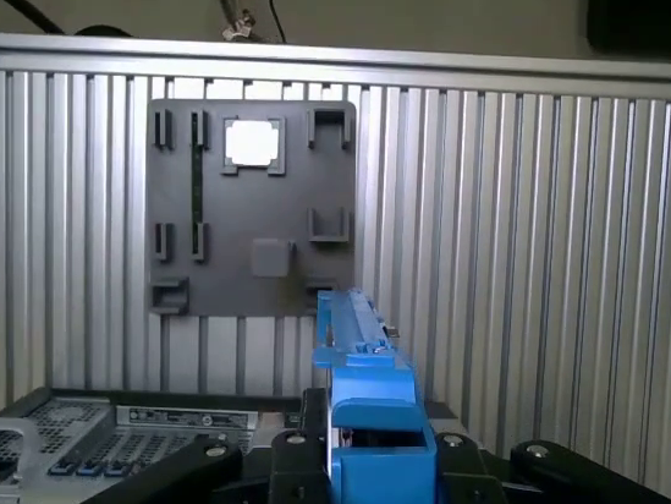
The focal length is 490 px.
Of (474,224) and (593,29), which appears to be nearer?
(474,224)

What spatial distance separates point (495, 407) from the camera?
1.693ft

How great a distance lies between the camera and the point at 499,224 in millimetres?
513

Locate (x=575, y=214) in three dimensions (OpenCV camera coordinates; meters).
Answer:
(0.252, -0.039, 0.518)

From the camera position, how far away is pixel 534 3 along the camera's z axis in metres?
1.344

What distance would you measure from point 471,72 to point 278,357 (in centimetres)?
36.0

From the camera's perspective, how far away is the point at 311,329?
0.498 metres

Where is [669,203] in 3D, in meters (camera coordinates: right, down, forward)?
(0.353, -0.051, 0.523)

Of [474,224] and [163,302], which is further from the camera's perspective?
[474,224]

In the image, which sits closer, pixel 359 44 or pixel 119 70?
pixel 119 70

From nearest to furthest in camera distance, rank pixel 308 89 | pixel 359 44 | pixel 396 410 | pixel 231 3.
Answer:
pixel 396 410, pixel 308 89, pixel 231 3, pixel 359 44

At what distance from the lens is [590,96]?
0.518m

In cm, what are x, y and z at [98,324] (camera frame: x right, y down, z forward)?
(-23.9, 7.3, 47.7)

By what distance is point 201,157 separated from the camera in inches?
18.76

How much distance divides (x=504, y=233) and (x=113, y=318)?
411mm

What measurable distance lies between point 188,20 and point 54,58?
2.878 ft

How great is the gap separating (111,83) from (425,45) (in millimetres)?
1034

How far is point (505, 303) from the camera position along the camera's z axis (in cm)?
51.4

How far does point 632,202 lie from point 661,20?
1119 millimetres

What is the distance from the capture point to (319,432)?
0.117 m

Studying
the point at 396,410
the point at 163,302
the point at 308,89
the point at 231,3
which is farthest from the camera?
the point at 231,3

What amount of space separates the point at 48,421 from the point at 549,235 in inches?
20.66

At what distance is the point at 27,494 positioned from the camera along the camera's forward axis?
12.45 inches
